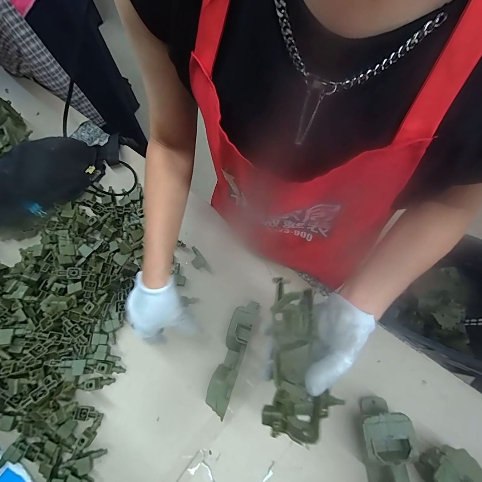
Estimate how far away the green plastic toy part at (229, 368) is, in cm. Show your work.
Opposite edges: (251, 301), (213, 411)
Physical span ≈ 20.8 cm
Span in the image = √((251 - 213)² + (411 - 301)²) = 116 px
Focal length ≈ 270 px
Depth = focal length × physical span / span in the image = 270 × 20.8 / 116 = 48.4 cm
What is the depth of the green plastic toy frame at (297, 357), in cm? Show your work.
Opposite edges: (311, 289), (298, 444)
Physical span ≈ 19.1 cm
Span in the image = √((311 - 298)² + (444 - 289)²) = 156 px
Depth = focal length × physical span / span in the image = 270 × 19.1 / 156 = 33.1 cm
